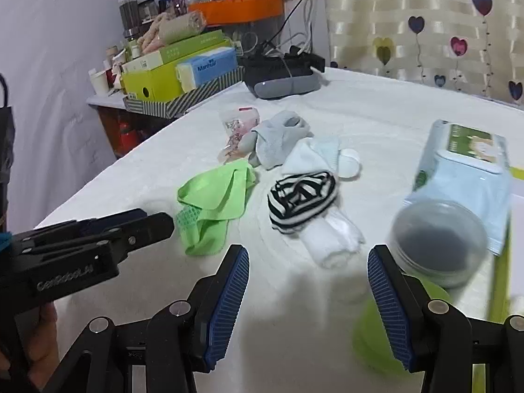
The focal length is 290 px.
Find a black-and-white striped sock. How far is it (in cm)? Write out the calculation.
Position in the image: (302, 195)
Endpoints: (268, 208), (338, 197)
Size in the image = sqrt((338 - 268)^2 + (208 - 197)^2) = 71 px
Physical size: about 6.1 cm
Distance from the camera = focal length * physical size / size in the image = 290 * 6.1 / 71 = 24.9 cm
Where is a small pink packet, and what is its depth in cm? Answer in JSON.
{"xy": [240, 123], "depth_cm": 34.4}
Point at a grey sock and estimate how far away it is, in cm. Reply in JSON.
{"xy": [274, 137], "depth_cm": 32.5}
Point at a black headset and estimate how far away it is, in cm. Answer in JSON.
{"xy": [284, 76], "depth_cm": 50.1}
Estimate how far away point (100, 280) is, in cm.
10.8
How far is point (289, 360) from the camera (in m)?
0.166
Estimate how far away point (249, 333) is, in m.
0.185
